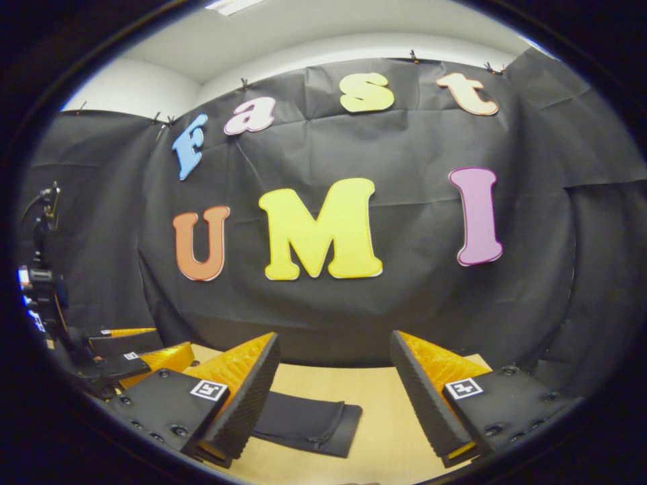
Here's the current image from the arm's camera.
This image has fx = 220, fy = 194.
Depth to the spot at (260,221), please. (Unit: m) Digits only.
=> 0.680
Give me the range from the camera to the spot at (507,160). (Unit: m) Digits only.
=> 0.457
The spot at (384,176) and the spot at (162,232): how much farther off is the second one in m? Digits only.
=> 0.189
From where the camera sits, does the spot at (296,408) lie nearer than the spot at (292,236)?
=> yes
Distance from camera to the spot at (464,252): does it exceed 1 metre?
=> no
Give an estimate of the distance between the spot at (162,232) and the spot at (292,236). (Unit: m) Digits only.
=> 0.642
